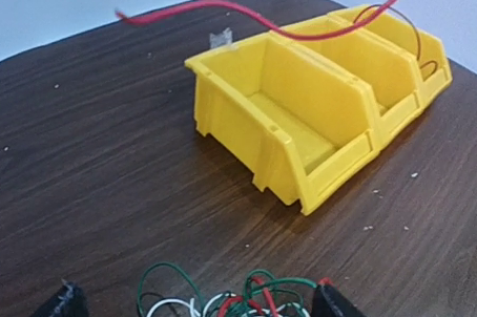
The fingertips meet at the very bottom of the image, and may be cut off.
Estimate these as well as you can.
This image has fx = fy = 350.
Q: What is the separation between the fingertips and the yellow tray at (x=306, y=111)? (in mm) Leave out the unit.
A: 314
